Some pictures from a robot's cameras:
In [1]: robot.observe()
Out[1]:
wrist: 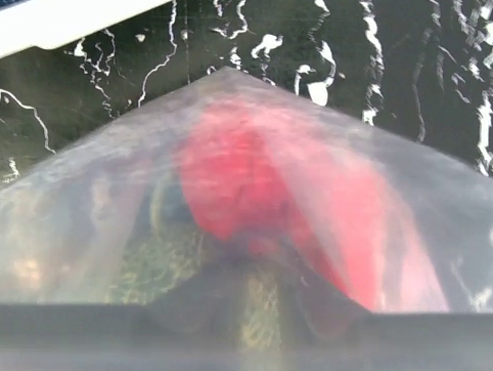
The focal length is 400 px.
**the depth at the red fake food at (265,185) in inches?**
6.7

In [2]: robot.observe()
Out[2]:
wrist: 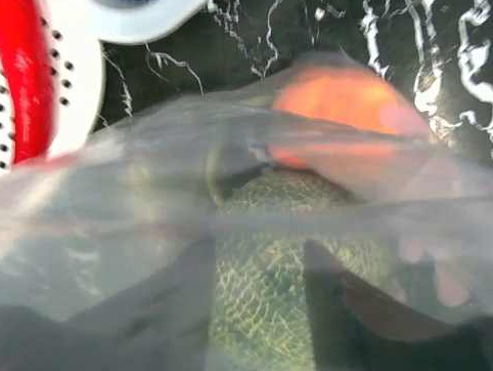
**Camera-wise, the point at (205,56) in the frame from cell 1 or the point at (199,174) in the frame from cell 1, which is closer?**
point at (199,174) in the frame from cell 1

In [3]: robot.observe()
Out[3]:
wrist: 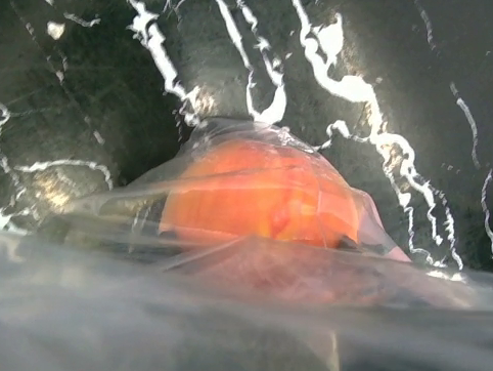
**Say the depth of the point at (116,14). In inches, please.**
6.9

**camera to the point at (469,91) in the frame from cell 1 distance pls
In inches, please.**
12.0

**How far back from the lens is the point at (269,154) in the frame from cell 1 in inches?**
7.0

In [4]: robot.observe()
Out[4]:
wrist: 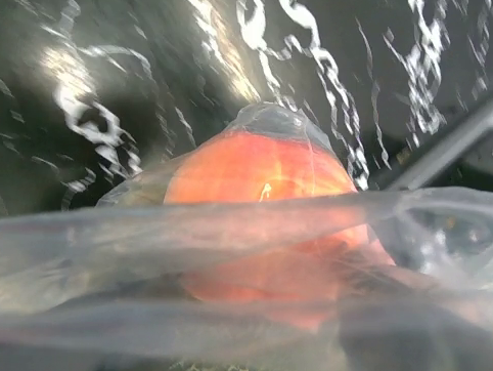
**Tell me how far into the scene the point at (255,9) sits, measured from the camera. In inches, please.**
11.2

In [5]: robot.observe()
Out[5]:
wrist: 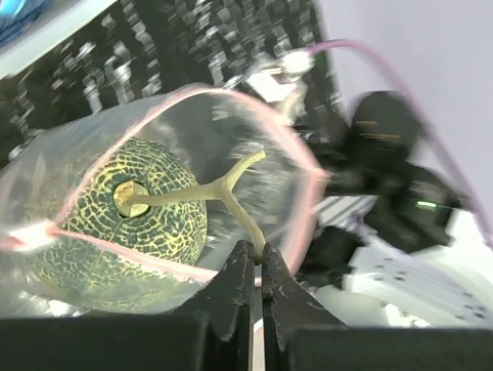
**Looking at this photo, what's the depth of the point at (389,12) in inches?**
27.8

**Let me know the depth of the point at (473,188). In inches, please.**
27.9

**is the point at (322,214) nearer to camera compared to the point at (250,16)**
No

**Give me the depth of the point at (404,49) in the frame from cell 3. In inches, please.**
8.1

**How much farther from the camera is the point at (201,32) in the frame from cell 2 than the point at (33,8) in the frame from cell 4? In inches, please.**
2.6

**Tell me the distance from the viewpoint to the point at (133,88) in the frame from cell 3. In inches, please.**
7.2

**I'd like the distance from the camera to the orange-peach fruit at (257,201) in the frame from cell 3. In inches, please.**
4.0

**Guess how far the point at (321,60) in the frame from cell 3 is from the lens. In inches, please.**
7.8

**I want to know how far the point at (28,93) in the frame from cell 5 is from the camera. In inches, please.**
17.5

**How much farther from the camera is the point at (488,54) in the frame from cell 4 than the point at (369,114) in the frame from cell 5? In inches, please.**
4.3

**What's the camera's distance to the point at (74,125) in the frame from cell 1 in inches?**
9.7

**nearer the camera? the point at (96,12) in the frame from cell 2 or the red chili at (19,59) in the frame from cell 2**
point at (96,12) in the frame from cell 2

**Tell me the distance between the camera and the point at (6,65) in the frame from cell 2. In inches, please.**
10.3

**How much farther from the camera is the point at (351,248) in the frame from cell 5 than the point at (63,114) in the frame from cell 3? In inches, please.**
15.2

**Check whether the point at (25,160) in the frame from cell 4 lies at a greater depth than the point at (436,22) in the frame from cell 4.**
No

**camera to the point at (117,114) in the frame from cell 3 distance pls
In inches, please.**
7.3

